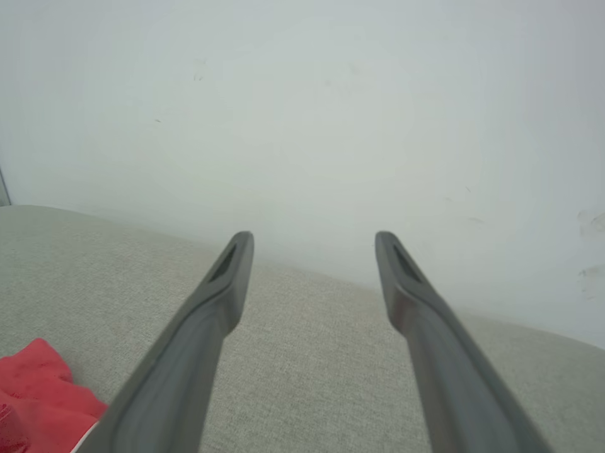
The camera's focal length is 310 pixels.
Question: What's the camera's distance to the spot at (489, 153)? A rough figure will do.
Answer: Approximately 48 centimetres.

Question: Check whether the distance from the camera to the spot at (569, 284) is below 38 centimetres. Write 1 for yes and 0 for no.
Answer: 0

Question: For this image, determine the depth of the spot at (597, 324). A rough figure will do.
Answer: Approximately 51 centimetres.

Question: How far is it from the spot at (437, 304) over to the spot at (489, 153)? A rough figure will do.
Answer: Approximately 50 centimetres.

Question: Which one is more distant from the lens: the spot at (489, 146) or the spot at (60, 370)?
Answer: The spot at (489, 146).

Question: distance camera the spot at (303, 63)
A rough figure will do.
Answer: Approximately 53 centimetres.

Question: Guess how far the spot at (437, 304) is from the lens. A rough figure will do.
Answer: Approximately 8 centimetres.

